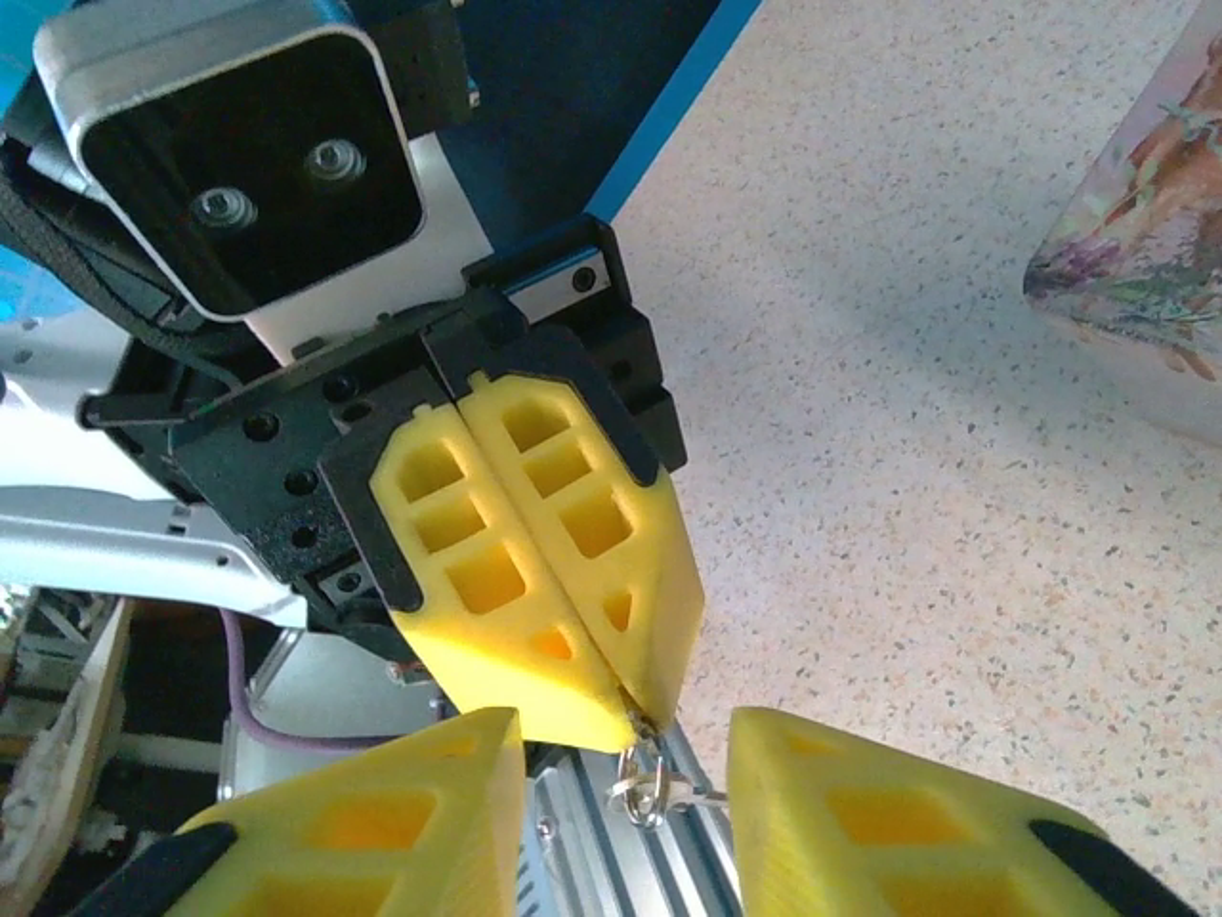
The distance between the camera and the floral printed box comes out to 19.0cm.
